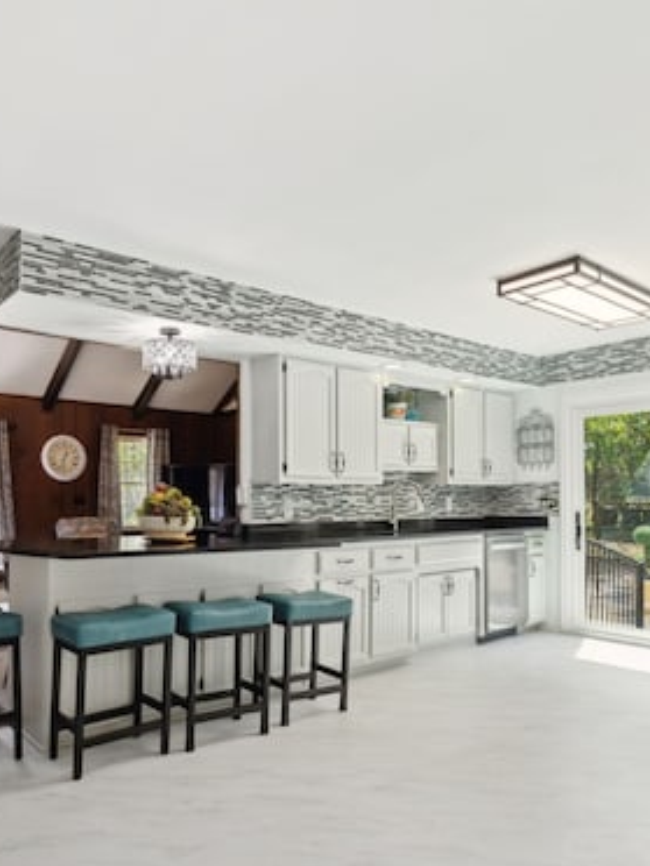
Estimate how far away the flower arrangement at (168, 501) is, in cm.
388.5
